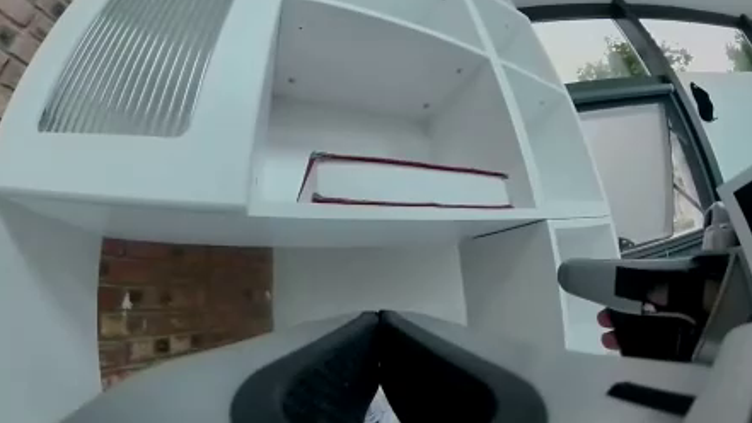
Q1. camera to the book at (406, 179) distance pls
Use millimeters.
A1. 288 mm.

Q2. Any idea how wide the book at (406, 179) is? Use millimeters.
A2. 52 mm.

